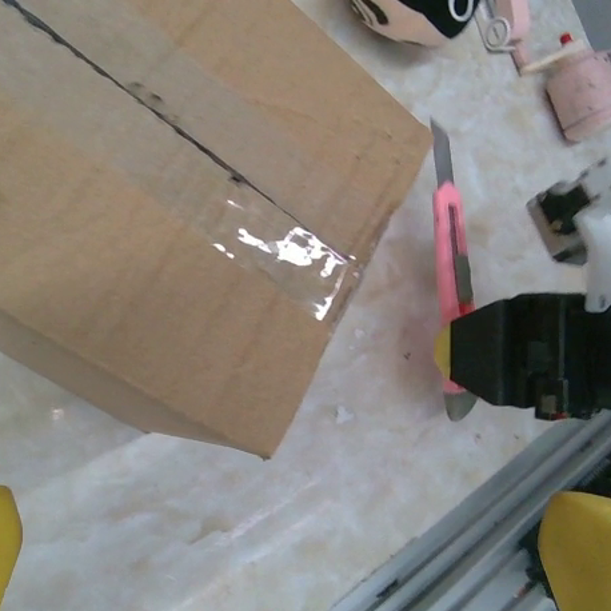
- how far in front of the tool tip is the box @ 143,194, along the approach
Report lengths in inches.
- ~2.9 in
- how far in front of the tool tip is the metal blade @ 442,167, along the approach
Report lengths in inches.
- ~13.9 in
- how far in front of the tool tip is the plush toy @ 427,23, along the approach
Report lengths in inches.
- ~13.9 in
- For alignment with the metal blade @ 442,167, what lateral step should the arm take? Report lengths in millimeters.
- right: 127 mm
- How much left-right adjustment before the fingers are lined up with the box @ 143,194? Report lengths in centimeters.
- left: 3.7 cm
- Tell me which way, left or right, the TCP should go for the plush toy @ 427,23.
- right
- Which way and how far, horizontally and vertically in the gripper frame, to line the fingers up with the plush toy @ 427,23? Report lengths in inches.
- right: 4.1 in, up: 4.0 in
